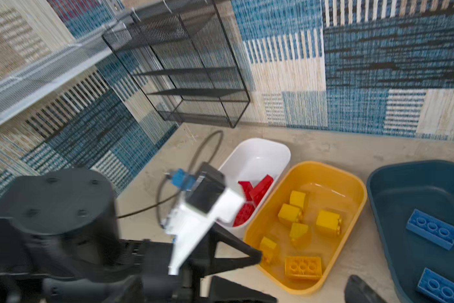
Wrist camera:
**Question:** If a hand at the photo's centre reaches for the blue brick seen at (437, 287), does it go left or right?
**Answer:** right

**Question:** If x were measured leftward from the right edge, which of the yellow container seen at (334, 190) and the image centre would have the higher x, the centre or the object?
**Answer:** the centre

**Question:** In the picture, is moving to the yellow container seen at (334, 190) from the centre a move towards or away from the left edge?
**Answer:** away from

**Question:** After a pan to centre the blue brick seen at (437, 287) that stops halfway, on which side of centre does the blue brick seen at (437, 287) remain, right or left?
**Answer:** right

